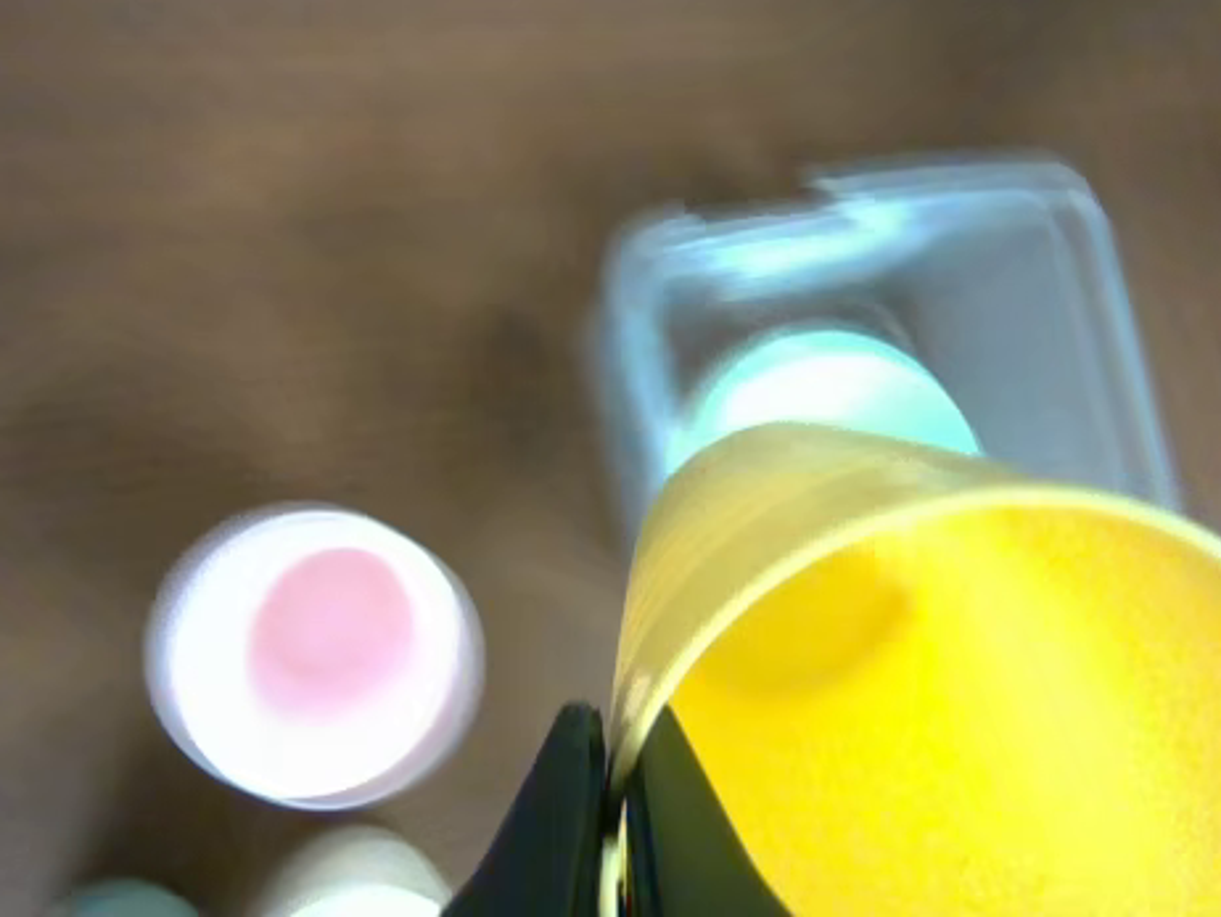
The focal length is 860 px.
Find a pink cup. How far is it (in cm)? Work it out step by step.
Position in the image: (313, 638)
Opposite edges: (156, 604), (471, 710)
Size in the image = √((471 − 156)² + (710 − 604)²) = 332 px
True size ≈ 11.8 cm
Distance = focal length × true size ÷ size in the image = 860 × 11.8 ÷ 332 = 30.6 cm
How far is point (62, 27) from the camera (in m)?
0.302
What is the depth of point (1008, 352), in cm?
34.6
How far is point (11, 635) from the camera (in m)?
0.286
